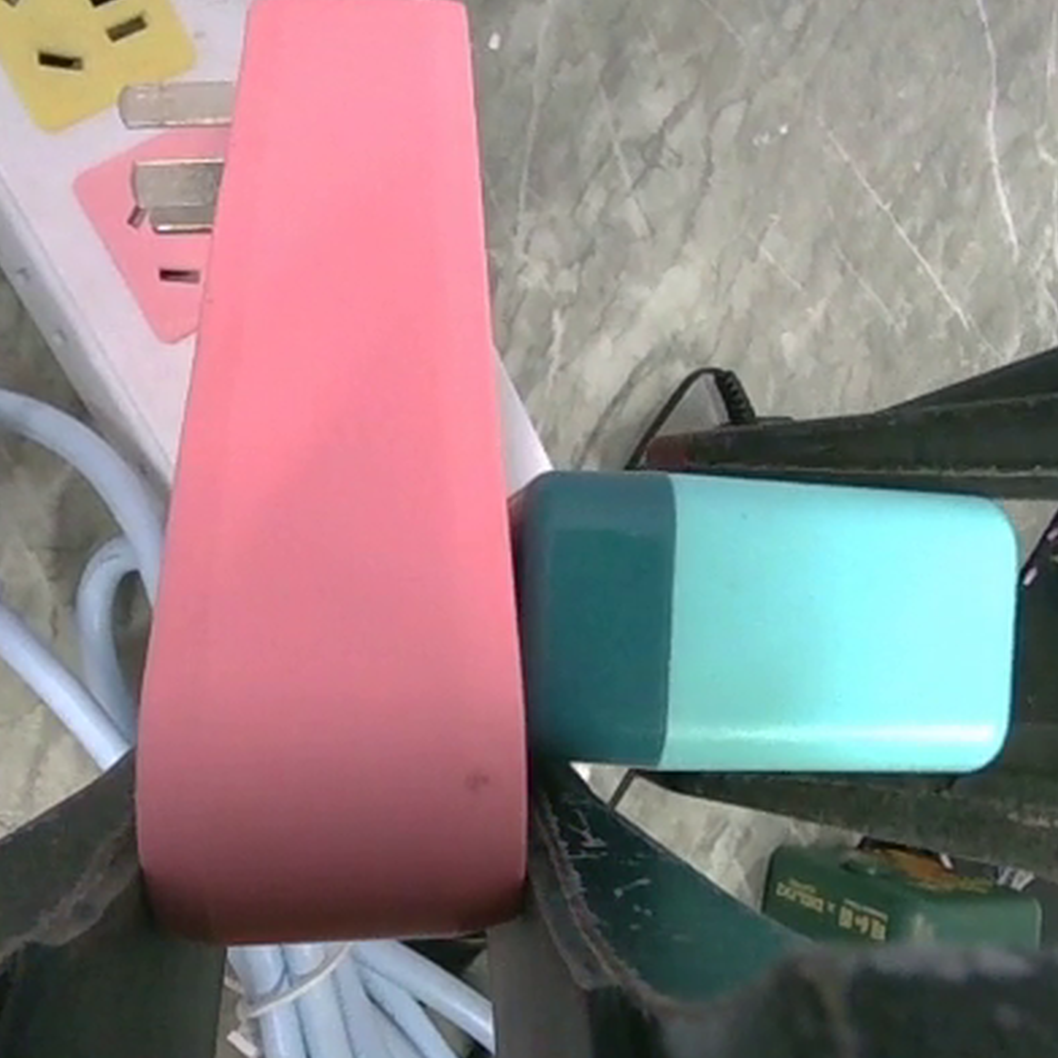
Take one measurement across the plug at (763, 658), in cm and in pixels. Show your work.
Actual size ~ 2.5 cm
Endpoints: (761, 769), (768, 482)
Size in the image = sqrt((768 - 761)**2 + (769 - 482)**2) = 287 px
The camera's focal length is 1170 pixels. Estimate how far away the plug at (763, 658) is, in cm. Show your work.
Distance from the camera = focal length * actual size / size in the image = 1170 * 2.5 / 287 = 10.2 cm
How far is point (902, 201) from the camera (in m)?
0.352
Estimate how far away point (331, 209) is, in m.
0.127
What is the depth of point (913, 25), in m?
0.348
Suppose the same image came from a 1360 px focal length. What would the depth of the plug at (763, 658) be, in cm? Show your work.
Distance from the camera = focal length * actual size / size in the image = 1360 * 2.5 / 287 = 11.8 cm
